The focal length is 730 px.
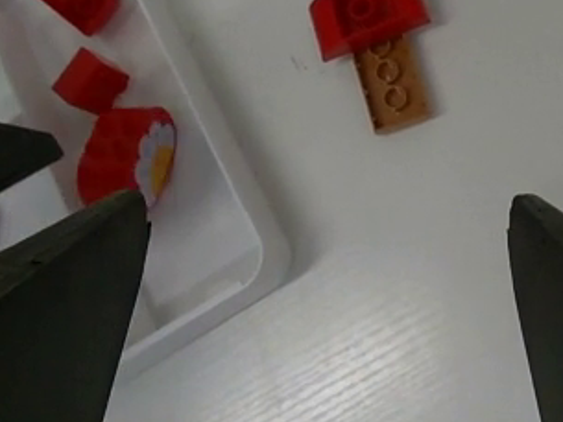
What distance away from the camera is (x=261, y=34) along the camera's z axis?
0.428 meters

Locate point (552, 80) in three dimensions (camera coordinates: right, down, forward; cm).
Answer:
(14.2, -6.8, 36.2)

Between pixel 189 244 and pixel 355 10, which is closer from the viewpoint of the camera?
pixel 355 10

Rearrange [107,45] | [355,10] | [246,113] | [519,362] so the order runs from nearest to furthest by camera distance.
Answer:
[519,362]
[355,10]
[246,113]
[107,45]

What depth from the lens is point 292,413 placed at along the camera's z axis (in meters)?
0.397

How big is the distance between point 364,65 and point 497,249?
12.2 cm

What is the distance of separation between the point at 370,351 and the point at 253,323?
6.7 centimetres

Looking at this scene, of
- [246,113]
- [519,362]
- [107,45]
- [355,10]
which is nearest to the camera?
[519,362]

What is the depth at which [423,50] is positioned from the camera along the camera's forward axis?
389mm

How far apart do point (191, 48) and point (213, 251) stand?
0.412 feet

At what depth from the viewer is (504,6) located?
0.375 metres

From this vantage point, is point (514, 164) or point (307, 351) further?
point (307, 351)

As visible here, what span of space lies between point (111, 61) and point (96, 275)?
35.5 cm

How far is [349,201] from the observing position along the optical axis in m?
0.397

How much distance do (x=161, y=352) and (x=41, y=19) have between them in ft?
0.775

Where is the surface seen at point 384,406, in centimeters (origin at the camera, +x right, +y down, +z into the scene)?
(5.3, 9.8, 37.9)

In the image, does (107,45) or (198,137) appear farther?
(107,45)

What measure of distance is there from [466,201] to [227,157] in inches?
5.15

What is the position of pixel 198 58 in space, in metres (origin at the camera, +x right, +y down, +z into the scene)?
(-0.050, -0.094, 0.443)

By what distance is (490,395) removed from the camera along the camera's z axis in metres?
0.359

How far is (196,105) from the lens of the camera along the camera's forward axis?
0.404 metres

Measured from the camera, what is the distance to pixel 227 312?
0.402 meters

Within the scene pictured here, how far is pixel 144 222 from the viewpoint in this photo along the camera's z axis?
0.157m
